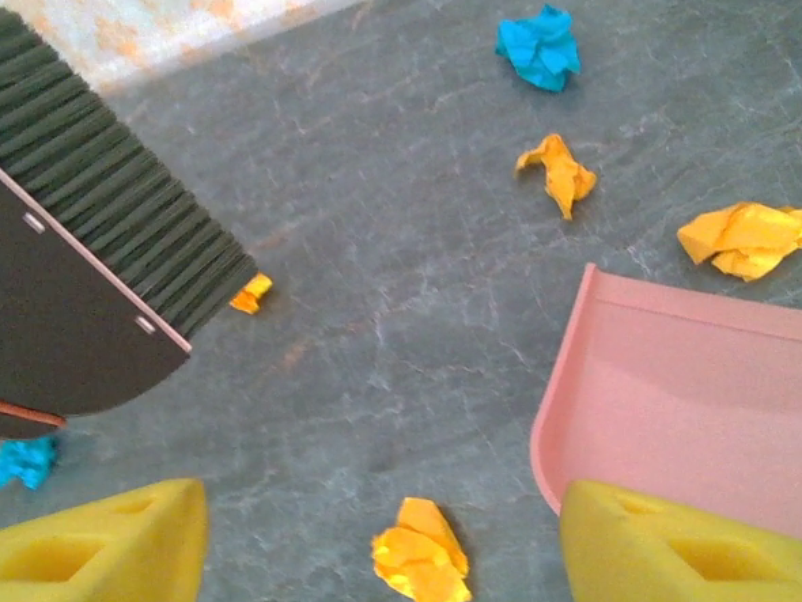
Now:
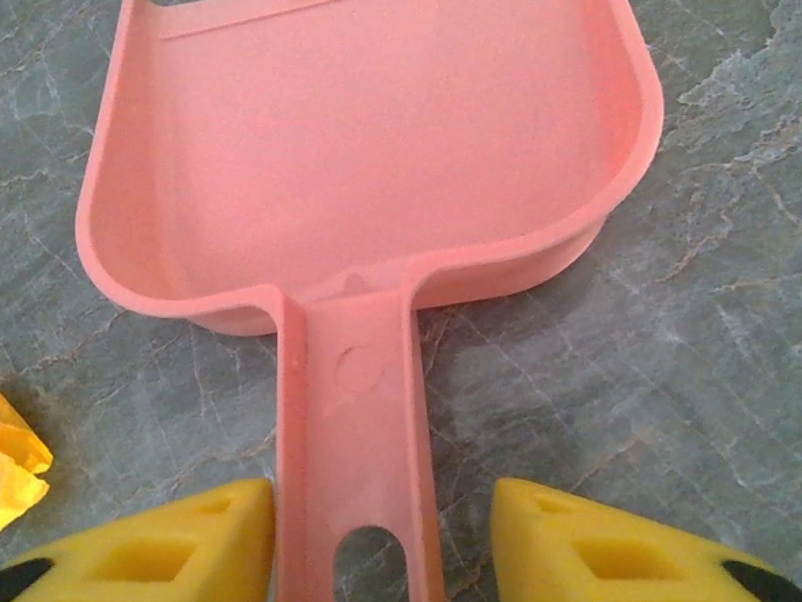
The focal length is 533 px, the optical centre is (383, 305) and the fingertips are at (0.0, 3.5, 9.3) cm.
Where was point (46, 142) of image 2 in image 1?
[485, 349]
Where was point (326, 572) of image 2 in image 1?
out of view
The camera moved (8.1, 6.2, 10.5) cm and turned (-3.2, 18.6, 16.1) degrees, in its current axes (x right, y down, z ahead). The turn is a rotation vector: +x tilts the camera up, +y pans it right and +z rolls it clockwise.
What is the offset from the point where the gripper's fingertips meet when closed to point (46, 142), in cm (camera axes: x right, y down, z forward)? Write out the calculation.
Match in image 1: (485, 349)
Lens distortion: small
Without the rotation = (485, 349) rotated by (3.2, -18.6, -16.1) degrees = (316, 314)
Disparity in x = 316 - 46 = 270 px
Pixels from centre = 316 - 383 = -67 px
Depth = (focal length * move right - pixels from centre * move ahead) / disparity = (533 * 8.1 - (-67) * 10.5) / 270 = (4317.3 - (-703.5)) / 270 = 5020.8 / 270 = 18.6 cm
Right of the camera: about -11.9 cm
Down from the camera: about -5.8 cm
From the fingertips = (right, down, depth) - fingertips = (-11.9, -5.8, 18.6) - (0.0, 3.5, 9.3) = (-11.9, -9.3, 9.3) cm
Between the fingers? no
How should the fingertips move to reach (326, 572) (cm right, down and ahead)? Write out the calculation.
Match in image 1: out of view, so can't triangulate
Estimated depth: about 8.8 cm
Right of the camera = (x - centre x) * depth / focal length = (326 - 383) * 8.8 / 533 = -0.9 cm
Down from the camera = (y - centre y) * depth / focal length = (572 - 305) * 8.8 / 533 = 4.4 cm
From the fingertips = (right, down, depth) - fingertips = (-0.9, 4.4, 8.8) - (0.0, 3.5, 9.3) = (-0.9, 0.9, -0.5) cm
Between the fingers? yes
